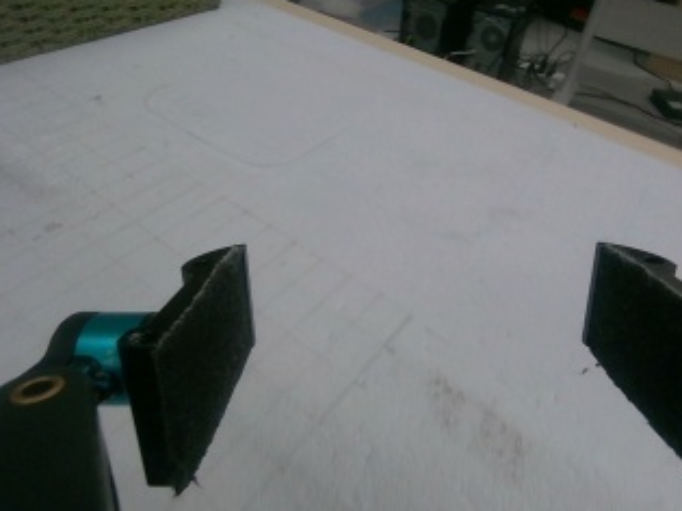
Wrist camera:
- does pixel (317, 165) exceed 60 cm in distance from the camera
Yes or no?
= No
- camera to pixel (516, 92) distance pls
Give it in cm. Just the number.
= 44.8
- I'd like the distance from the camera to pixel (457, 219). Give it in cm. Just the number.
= 29.0
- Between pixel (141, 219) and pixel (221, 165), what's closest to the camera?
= pixel (141, 219)
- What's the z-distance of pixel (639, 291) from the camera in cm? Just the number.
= 8.3
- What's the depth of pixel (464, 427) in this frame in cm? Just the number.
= 19.4
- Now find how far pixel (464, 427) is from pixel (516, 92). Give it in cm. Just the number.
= 36.4
